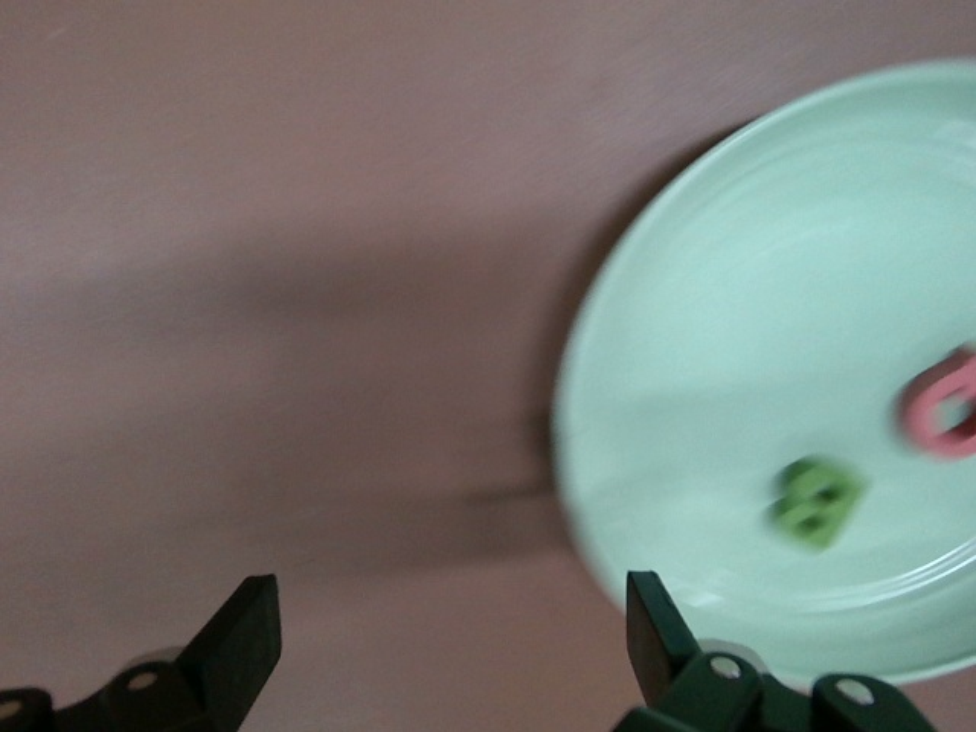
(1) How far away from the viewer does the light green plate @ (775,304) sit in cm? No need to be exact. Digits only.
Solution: 19
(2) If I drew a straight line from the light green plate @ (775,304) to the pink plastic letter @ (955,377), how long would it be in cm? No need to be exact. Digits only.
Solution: 6
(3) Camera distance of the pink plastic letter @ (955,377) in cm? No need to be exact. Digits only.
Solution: 19
